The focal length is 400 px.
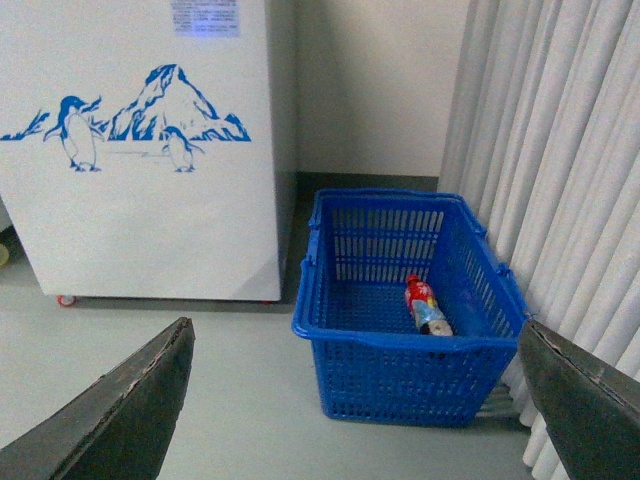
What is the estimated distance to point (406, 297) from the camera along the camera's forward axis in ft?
2.920

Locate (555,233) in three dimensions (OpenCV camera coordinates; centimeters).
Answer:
(32.7, -1.6, 55.0)

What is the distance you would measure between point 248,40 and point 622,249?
56.2 cm

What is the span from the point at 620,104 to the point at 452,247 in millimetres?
468

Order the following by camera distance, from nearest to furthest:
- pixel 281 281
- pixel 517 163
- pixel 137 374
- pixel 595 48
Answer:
pixel 137 374, pixel 595 48, pixel 517 163, pixel 281 281

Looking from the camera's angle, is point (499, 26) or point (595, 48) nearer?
point (595, 48)

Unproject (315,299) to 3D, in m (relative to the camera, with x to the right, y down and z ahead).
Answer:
(-0.008, 0.091, 0.668)

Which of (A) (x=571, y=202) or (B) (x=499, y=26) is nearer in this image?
(A) (x=571, y=202)

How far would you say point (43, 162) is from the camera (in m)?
0.676

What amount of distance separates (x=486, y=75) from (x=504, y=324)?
48.3cm

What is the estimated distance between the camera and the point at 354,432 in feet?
2.230

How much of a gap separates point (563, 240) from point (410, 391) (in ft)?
1.050

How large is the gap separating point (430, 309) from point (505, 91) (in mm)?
431

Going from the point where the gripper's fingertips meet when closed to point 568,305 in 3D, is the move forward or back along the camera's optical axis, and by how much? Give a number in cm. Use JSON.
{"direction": "forward", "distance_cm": 41.9}

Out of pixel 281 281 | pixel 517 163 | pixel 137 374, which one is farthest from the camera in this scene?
pixel 281 281

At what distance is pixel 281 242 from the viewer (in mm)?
851

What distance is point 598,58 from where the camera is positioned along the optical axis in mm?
446

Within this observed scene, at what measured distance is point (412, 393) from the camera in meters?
0.639

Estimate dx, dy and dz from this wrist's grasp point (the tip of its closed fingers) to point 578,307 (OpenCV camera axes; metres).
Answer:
(0.314, 0.056, 0.391)

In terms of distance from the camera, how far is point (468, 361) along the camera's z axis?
57.2 cm

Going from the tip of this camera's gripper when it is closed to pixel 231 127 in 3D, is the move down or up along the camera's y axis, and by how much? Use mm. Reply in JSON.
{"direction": "up", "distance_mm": 218}

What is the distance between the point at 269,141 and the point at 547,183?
1.422ft

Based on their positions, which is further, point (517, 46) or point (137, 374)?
point (517, 46)

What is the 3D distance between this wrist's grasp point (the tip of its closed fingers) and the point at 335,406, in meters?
0.633

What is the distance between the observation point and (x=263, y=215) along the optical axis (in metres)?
0.740

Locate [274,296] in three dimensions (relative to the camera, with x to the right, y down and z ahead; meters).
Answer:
(-0.097, 0.110, 0.846)

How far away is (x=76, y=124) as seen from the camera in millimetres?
653
